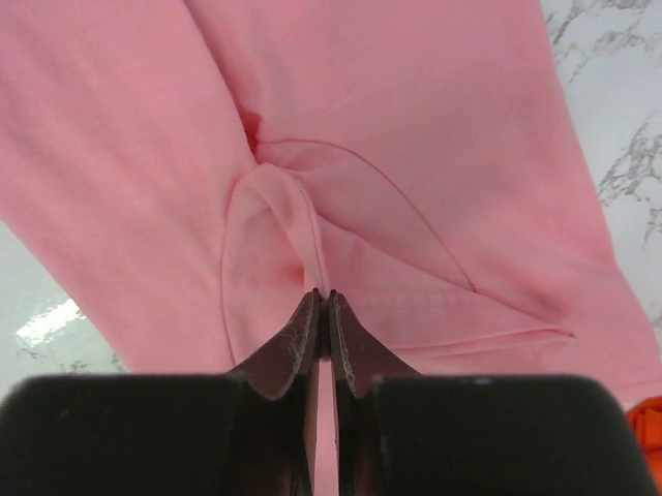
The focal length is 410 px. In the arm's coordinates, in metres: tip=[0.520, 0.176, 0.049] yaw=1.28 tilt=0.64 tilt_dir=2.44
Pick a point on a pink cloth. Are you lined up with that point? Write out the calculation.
Pink cloth: pixel (214, 159)
Going straight down, the gripper lands at: (323, 305)
Offset right in the image ≈ -0.034 m
Offset up in the image ≈ 0.052 m
Image right, in the arm's axes = (cos(yaw), sin(yaw)) = (cos(1.28), sin(1.28)) = (0.287, 0.958)
Image up, in the arm's axes = (-sin(yaw), cos(yaw)) = (-0.958, 0.287)
Move = offset right · image right + offset up · image up = -0.034 · (0.287, 0.958) + 0.052 · (-0.958, 0.287) = (-0.060, -0.018) m
New position = tip + move = (0.520, 0.176) + (-0.060, -0.018) = (0.460, 0.158) m
Length of the move = √((-0.060)² + (-0.018)²) = 0.063 m
Lined up (within 0.02 m)? 0.063 ≥ 0.02, so no
